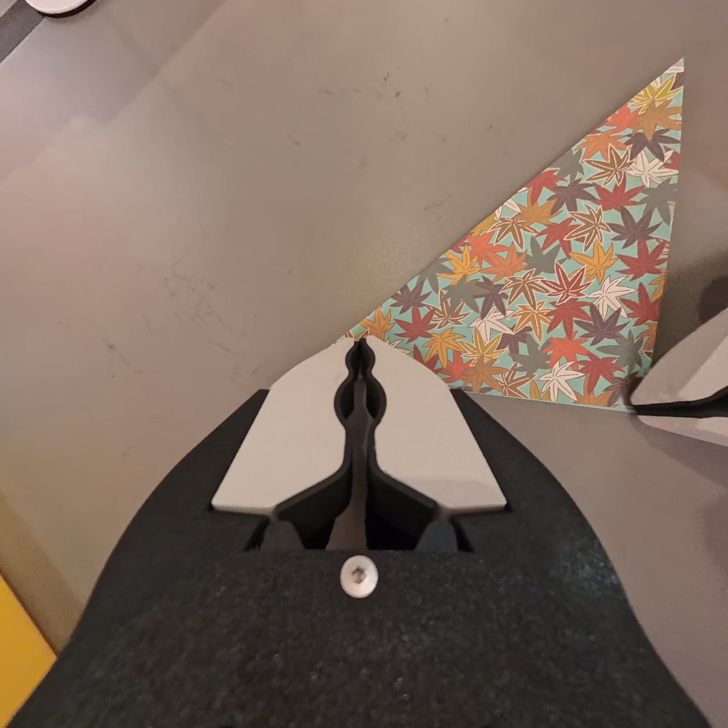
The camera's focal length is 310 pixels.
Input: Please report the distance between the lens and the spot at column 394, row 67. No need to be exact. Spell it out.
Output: Six inches.
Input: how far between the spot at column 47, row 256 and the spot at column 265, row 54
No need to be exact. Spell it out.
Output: Six inches.
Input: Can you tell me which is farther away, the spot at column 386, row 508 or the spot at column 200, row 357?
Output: The spot at column 200, row 357.
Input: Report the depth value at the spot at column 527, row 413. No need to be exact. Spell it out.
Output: Five inches.
